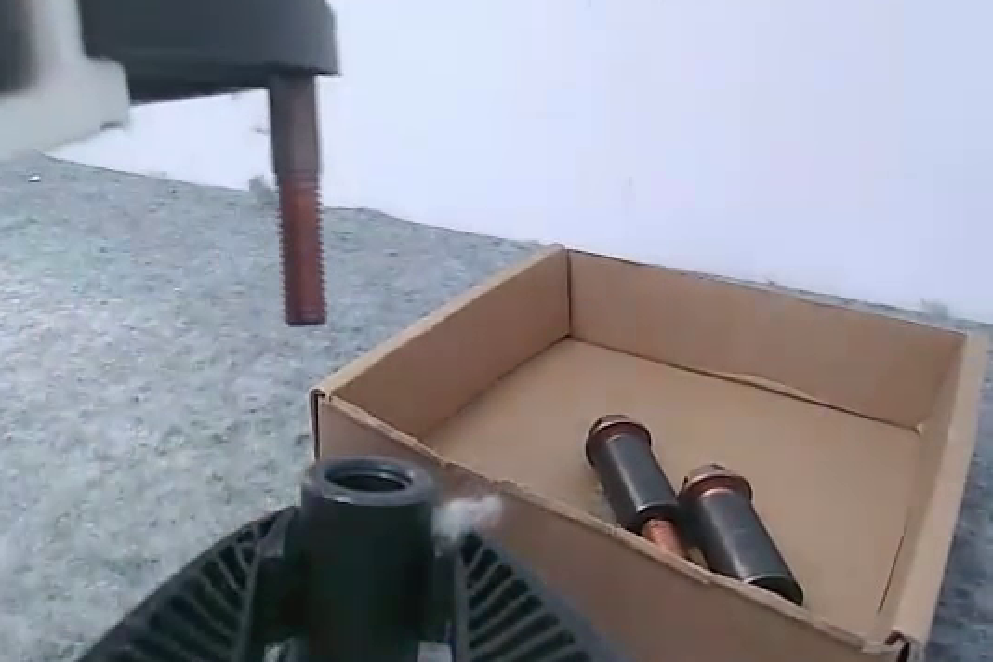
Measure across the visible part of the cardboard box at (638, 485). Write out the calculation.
Physical size ≈ 15.3 cm
Edges: (311, 407), (945, 560)
Size in pixels = √((945 − 311)² + (560 − 407)²) = 652 px
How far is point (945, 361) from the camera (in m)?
0.27
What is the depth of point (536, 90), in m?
0.42
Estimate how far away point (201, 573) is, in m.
0.10
